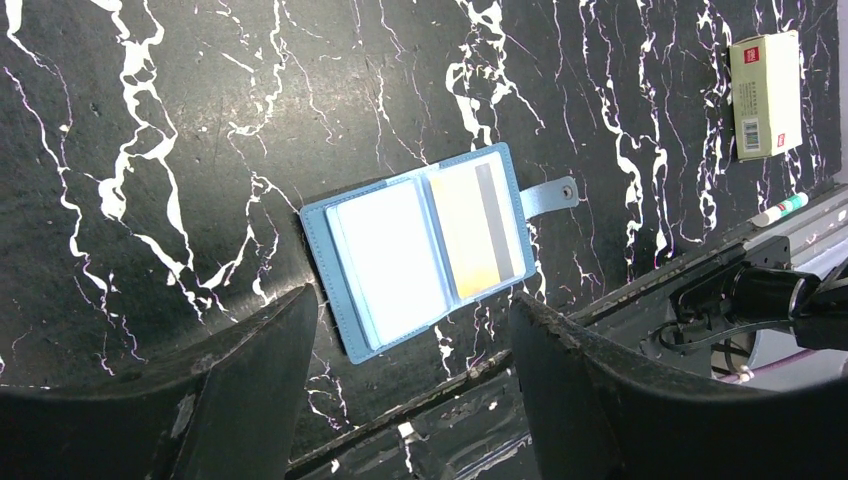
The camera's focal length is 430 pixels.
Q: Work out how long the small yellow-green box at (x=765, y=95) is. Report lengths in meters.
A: 0.112 m end to end.
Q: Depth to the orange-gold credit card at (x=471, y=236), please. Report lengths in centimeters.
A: Around 29.9 cm.
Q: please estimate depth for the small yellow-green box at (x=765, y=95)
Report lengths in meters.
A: It's roughly 0.405 m from the lens.
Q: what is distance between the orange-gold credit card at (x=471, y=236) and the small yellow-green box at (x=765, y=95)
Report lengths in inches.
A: I get 13.4 in.
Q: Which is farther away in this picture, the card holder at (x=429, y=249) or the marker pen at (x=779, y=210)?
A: My answer is the marker pen.
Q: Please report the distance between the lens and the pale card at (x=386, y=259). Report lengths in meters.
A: It's roughly 0.273 m from the lens.
